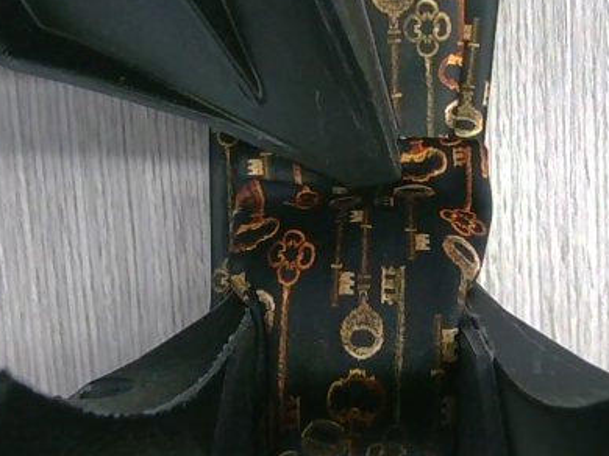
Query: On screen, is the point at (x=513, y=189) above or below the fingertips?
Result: above
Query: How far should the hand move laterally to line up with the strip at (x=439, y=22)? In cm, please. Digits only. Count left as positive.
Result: -1.8
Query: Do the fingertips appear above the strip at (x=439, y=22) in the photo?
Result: no
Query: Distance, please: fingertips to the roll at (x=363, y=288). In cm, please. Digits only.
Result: 3.3
